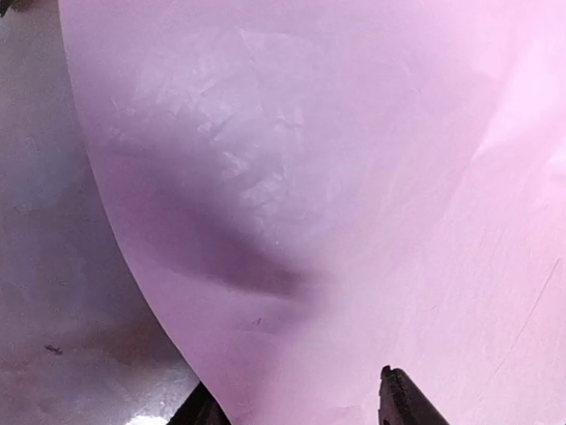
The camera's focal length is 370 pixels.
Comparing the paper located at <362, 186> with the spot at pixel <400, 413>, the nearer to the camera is the spot at pixel <400, 413>.
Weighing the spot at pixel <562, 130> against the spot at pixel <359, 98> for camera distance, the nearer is the spot at pixel <359, 98>.
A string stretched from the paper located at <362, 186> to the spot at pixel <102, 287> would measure 91 mm.
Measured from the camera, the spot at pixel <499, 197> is 155 mm away.
